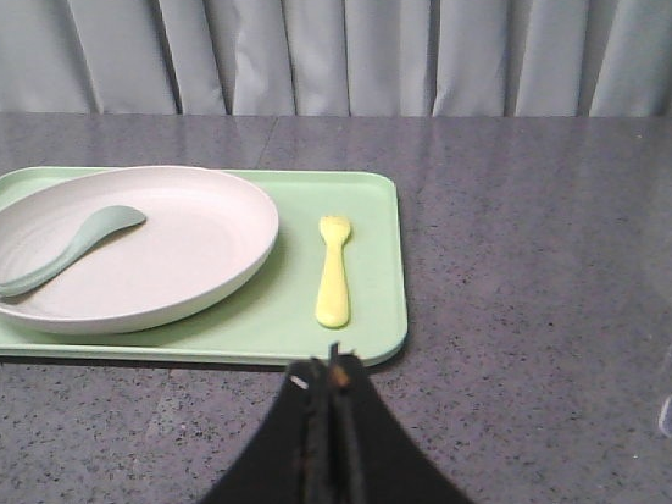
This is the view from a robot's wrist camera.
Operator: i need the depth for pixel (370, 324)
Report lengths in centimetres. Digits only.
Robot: 39.3
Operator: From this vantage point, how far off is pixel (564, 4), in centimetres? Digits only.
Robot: 67.7
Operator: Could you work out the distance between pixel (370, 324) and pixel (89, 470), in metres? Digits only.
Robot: 0.183
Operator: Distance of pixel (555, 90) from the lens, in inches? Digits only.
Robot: 28.7
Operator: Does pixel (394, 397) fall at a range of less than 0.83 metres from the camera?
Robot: yes
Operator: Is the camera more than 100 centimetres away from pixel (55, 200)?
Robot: no
